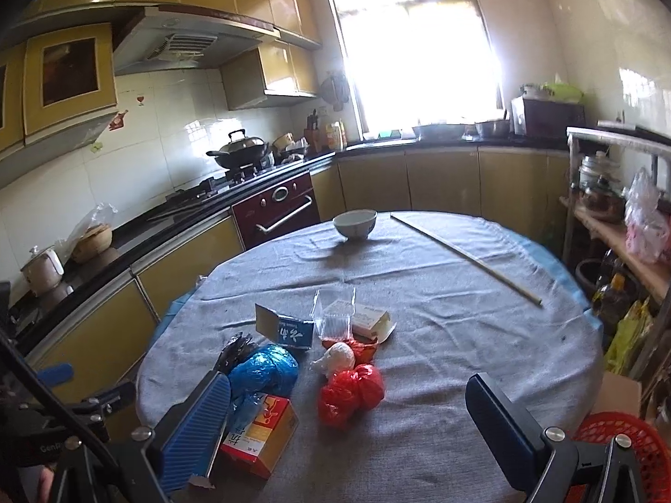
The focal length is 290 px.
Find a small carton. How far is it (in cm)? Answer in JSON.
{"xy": [254, 446], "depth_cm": 23.2}
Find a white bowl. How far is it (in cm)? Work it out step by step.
Pixel: (354, 226)
Edge pixels: (333, 224), (375, 224)
Apparent size = 375 - 333 = 42 px
Physical size: about 10.4 cm
Distance = focal length * physical size / apparent size = 290 * 10.4 / 42 = 71.8 cm
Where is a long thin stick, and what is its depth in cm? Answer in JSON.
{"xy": [483, 265], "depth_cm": 50.8}
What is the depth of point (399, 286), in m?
0.512
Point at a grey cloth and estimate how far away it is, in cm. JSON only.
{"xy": [411, 486], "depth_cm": 21.4}
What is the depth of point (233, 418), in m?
0.265
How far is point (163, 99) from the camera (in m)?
1.009
